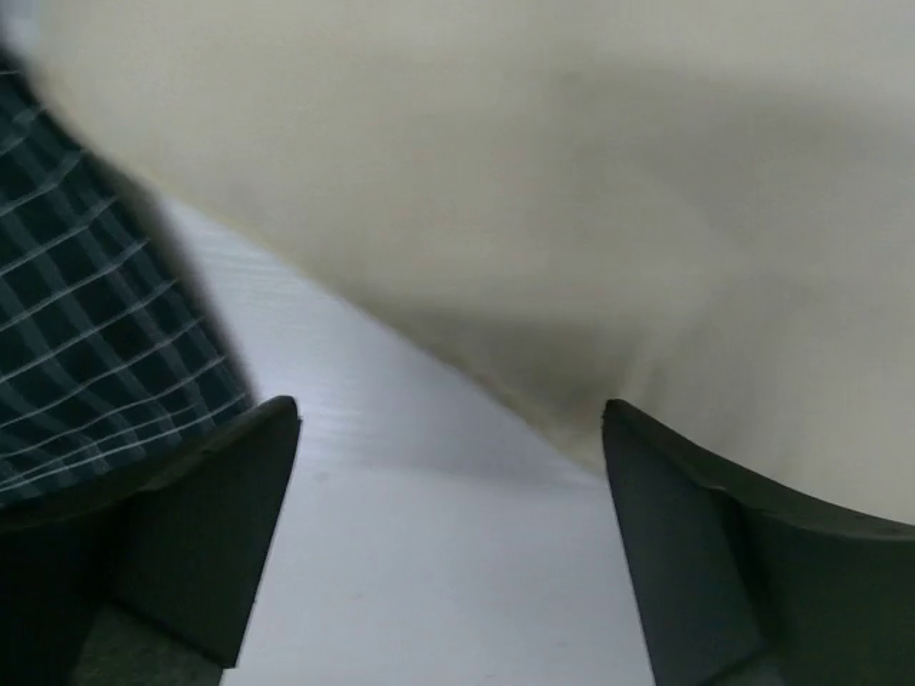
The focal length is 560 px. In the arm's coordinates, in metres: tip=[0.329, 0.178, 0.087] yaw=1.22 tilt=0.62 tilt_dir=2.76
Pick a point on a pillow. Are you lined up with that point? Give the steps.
Pillow: at (601, 186)
Spot straight below the gripper: (452, 342)
Offset right in the picture ≈ 0.054 m
Offset up in the picture ≈ 0.059 m
Picture right, in the arm's axes = (cos(yaw), sin(yaw)) = (cos(1.22), sin(1.22)) = (0.344, 0.939)
Picture up, in the arm's axes = (-sin(yaw), cos(yaw)) = (-0.939, 0.344)
Move = offset right * picture right + offset up * picture up = 0.054 * (0.344, 0.939) + 0.059 * (-0.939, 0.344) = (-0.037, 0.071) m
Goal = tip + move = (0.329, 0.178) + (-0.037, 0.071) = (0.292, 0.249) m
Distance to move = sqrt((-0.037)^2 + 0.071^2) = 0.080 m
Lined up (within 0.02 m)? 0.080 >= 0.02, so no
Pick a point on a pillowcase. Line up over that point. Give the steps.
Pillowcase: at (77, 343)
Spot straight below the gripper: (452, 342)
Offset right in the picture ≈ -0.136 m
Offset up in the picture ≈ 0.003 m
Picture right, in the arm's axes = (cos(yaw), sin(yaw)) = (cos(1.22), sin(1.22)) = (0.344, 0.939)
Picture up, in the arm's axes = (-sin(yaw), cos(yaw)) = (-0.939, 0.344)
Move = offset right * picture right + offset up * picture up = -0.136 * (0.344, 0.939) + 0.003 * (-0.939, 0.344) = (-0.050, -0.127) m
Goal = tip + move = (0.329, 0.178) + (-0.050, -0.127) = (0.279, 0.051) m
Distance to move = sqrt((-0.050)^2 + (-0.127)^2) = 0.136 m
Lined up before moving (within 0.02 m)? 0.136 >= 0.02, so no
